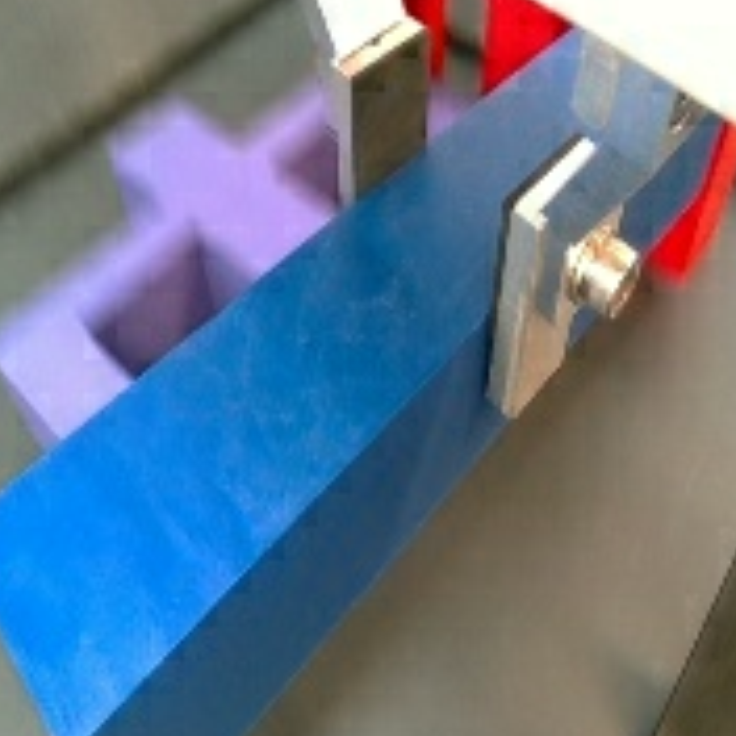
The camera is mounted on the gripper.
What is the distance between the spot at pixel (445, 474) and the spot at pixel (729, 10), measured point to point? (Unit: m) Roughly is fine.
0.10 meters
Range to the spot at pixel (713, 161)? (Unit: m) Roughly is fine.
0.21 meters
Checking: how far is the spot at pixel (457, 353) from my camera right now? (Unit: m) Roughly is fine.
0.14 meters
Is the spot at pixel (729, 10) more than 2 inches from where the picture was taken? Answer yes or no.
yes
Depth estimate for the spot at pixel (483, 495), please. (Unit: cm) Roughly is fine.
19 centimeters
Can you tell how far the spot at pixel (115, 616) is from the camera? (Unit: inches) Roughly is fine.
4 inches
